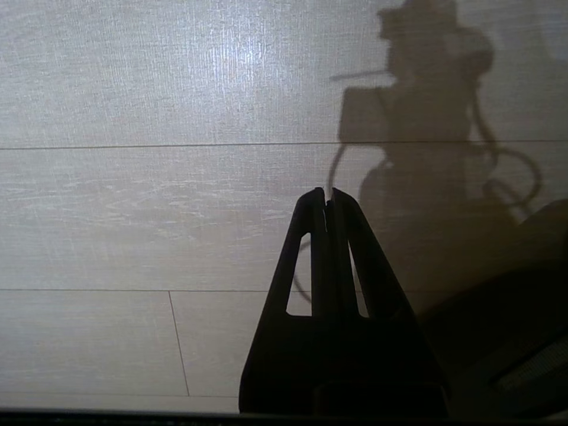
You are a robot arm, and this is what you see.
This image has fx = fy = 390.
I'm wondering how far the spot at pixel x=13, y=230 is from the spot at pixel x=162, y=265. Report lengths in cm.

20

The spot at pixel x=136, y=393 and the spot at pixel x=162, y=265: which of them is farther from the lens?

spot at pixel x=136, y=393

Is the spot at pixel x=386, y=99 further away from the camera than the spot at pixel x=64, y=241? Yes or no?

no

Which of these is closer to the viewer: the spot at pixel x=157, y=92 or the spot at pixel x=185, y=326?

spot at pixel x=157, y=92

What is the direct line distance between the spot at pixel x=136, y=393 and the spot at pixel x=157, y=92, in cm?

47

